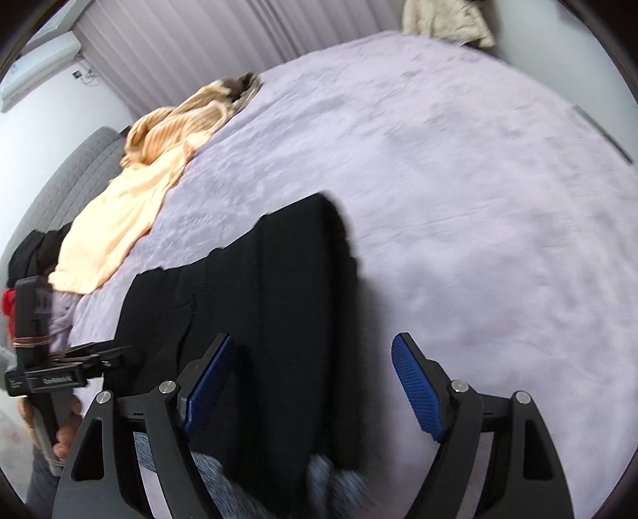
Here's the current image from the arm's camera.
**How far away does the point at (203,108) sit from the point where this was shot?
(A) 64.1 cm
(B) 115.7 cm**
A

**how far is the point at (203,108) from the point at (321,161) in real life
(A) 67.5 cm
(B) 27.5 cm
(C) 105.7 cm
(D) 43.1 cm**
A

**The point at (128,221) — depth?
(A) 50.5 cm
(B) 32.9 cm**
A

**Estimate the camera's range to the point at (289,194).
(A) 27.3 cm
(B) 13.0 cm
(C) 57.3 cm**
A

